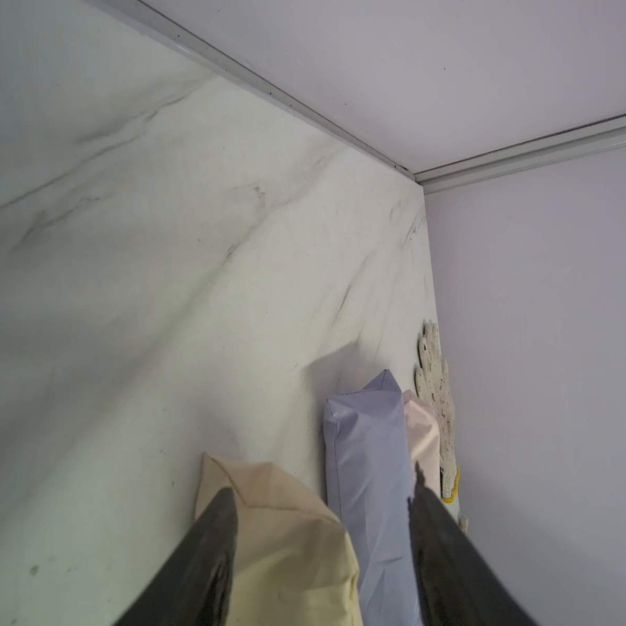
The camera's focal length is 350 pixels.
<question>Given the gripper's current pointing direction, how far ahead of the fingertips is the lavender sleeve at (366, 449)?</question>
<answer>8.6 centimeters</answer>
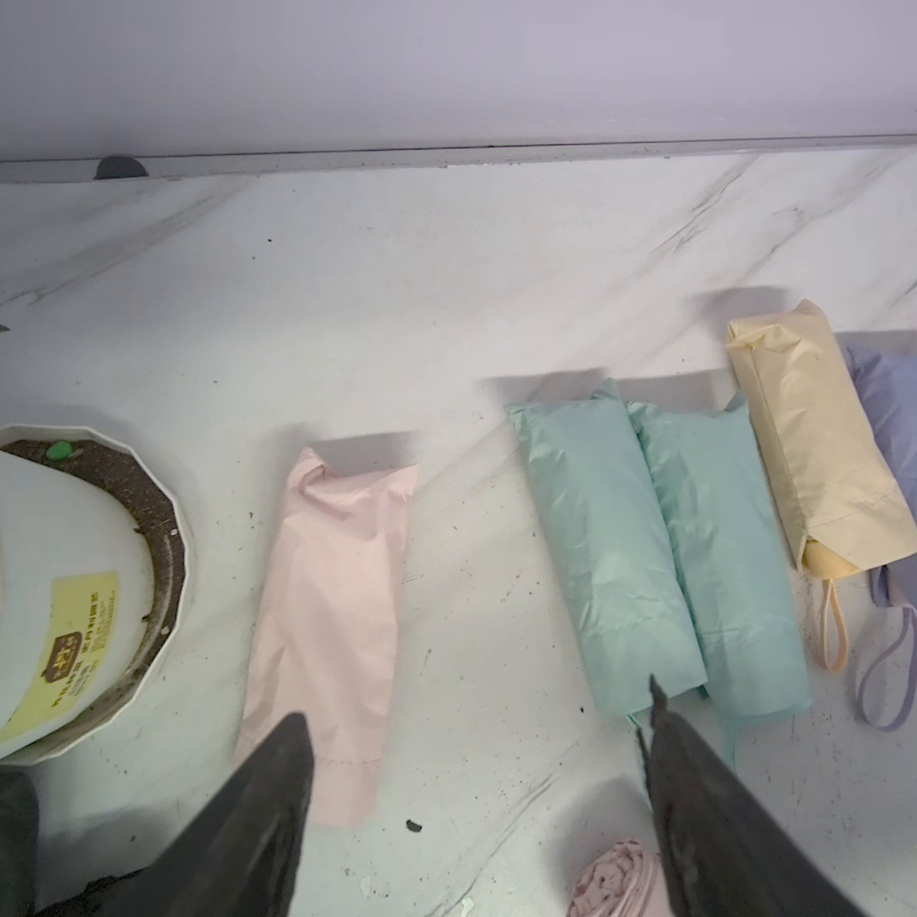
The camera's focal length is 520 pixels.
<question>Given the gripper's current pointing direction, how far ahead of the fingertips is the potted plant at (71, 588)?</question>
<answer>10.7 centimeters</answer>
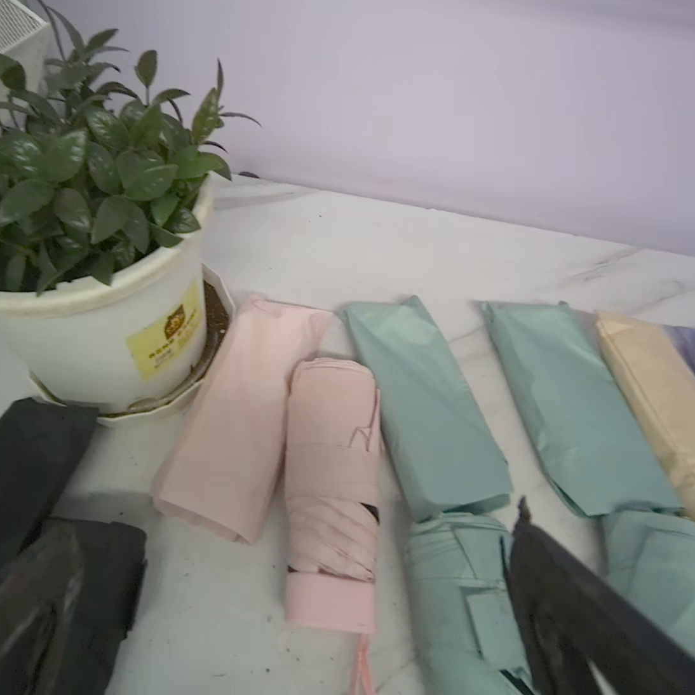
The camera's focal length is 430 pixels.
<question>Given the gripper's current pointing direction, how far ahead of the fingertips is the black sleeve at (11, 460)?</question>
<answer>13.4 centimeters</answer>
